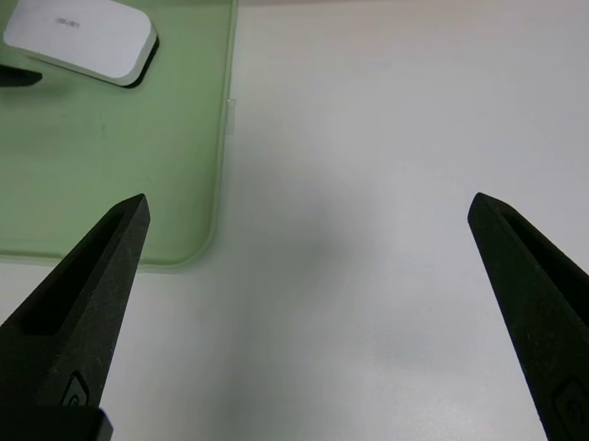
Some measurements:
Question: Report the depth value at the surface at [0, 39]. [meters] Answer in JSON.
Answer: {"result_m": 0.374}

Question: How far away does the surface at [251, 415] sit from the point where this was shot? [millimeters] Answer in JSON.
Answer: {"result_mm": 284}

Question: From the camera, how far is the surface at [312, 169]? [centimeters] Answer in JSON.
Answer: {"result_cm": 31.6}

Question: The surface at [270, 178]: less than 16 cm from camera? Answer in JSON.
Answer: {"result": false}

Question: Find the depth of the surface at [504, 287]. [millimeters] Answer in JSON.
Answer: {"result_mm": 103}

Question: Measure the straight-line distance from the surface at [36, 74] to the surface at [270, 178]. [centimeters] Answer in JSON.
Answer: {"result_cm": 18.0}

